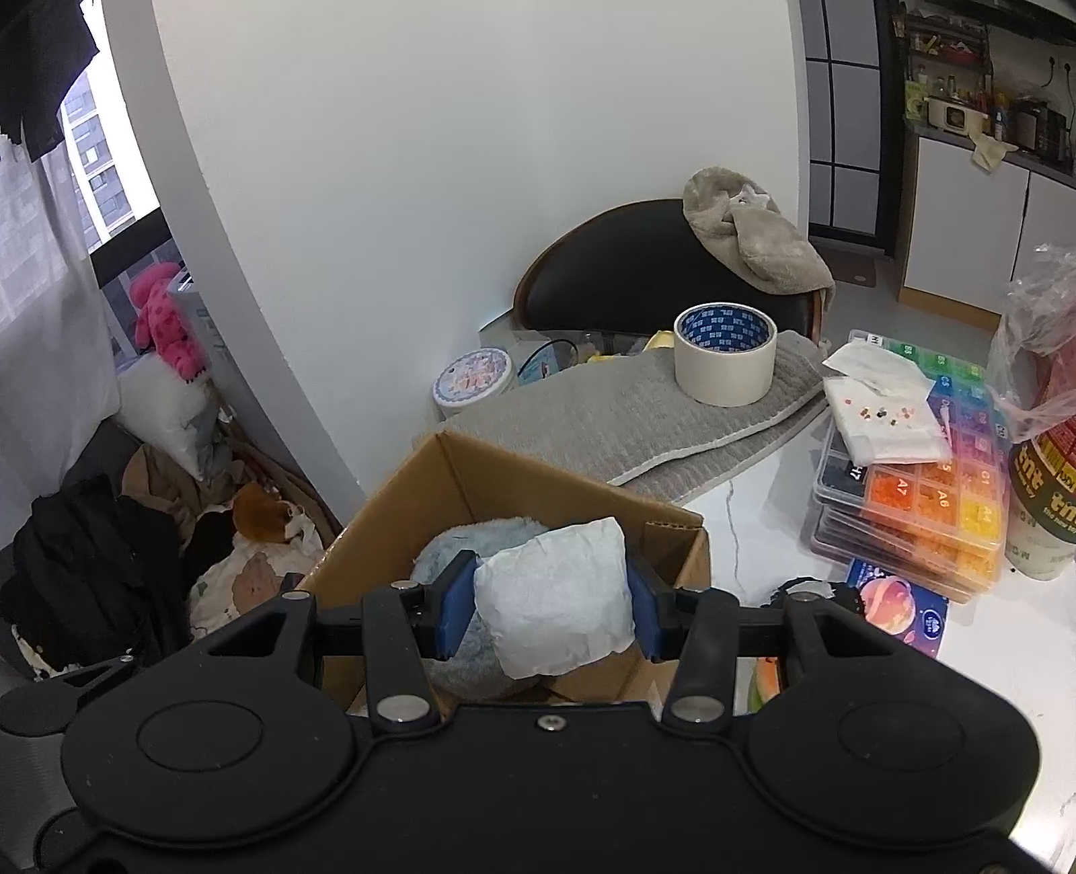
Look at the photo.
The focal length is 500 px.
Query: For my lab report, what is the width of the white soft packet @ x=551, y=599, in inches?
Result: 1.5 inches.
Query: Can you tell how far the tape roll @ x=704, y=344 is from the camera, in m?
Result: 0.392 metres.
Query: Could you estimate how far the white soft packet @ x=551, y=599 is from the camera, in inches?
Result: 4.8 inches.
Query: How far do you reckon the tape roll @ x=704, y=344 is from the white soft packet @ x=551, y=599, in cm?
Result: 32.1 centimetres.
